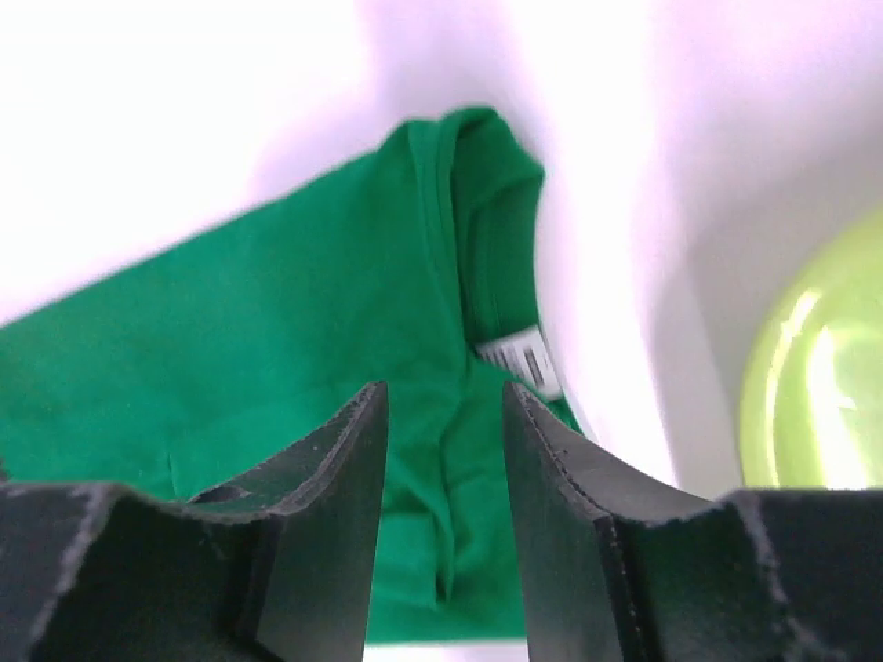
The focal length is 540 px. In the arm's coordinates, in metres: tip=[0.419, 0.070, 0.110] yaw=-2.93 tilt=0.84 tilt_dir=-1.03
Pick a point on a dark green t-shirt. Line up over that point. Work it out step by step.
Dark green t-shirt: at (276, 345)
Going straight down, the gripper lands at: (509, 347)
Gap right in the picture ≈ -0.122 m
Gap up in the picture ≈ -0.005 m
Picture right, in the arm's axes = (cos(yaw), sin(yaw)) = (cos(-2.93), sin(-2.93)) = (-0.978, -0.210)
Picture up, in the arm's axes = (-sin(yaw), cos(yaw)) = (0.210, -0.978)
Move = gap right × picture right + gap up × picture up = -0.122 × (-0.978, -0.210) + (-0.005) × (0.210, -0.978) = (0.118, 0.031) m
New position = tip + move = (0.419, 0.070) + (0.118, 0.031) = (0.537, 0.101) m
Length of the move = √(0.118² + 0.031²) = 0.122 m
Lined up already (within 0.02 m)? 0.122 ≥ 0.02, so no
